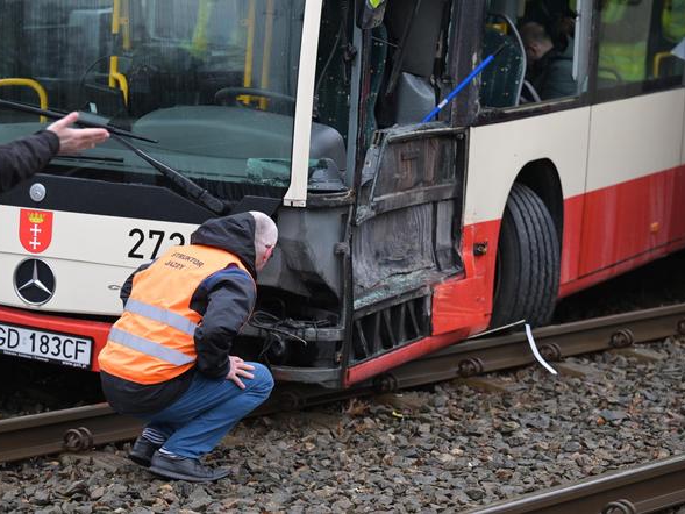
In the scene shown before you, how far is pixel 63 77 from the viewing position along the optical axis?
12.0 metres

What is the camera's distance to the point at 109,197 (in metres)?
11.8

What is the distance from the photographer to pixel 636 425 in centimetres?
1299

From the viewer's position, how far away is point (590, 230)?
16158mm

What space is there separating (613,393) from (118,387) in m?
4.53

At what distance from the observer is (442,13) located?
518 inches

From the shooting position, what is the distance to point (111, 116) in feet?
39.0

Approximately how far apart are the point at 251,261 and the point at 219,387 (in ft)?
1.82

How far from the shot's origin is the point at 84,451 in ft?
37.3

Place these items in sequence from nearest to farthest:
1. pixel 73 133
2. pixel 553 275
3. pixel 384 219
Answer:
pixel 73 133 → pixel 384 219 → pixel 553 275

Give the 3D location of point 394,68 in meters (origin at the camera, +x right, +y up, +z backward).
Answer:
(0.25, 0.91, -12.59)

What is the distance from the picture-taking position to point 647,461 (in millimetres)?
11908

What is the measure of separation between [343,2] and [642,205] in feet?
18.4

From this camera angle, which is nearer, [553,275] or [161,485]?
[161,485]

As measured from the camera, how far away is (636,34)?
16597 millimetres

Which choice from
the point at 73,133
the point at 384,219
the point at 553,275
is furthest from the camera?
the point at 553,275

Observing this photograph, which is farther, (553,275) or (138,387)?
(553,275)

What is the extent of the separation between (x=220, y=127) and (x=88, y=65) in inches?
29.1

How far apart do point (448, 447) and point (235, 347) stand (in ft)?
3.62

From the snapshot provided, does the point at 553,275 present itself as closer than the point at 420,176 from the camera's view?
No

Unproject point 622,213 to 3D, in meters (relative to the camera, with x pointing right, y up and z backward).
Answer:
(1.80, 0.28, -16.75)

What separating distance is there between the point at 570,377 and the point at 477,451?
9.33 ft

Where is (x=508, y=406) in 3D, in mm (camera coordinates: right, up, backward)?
(865, -777, -13566)
